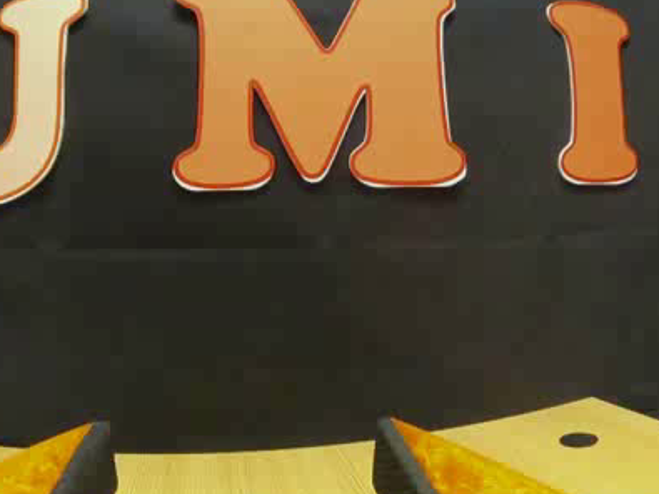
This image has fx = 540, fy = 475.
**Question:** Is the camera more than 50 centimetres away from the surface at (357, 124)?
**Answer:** yes

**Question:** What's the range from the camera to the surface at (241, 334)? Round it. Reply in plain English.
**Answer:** It's about 68 centimetres away.

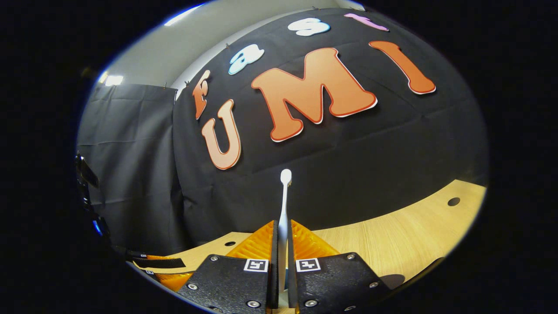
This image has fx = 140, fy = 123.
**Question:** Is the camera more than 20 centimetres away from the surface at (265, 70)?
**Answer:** yes

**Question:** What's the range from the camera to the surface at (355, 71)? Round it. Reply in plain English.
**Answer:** It's about 30 centimetres away.

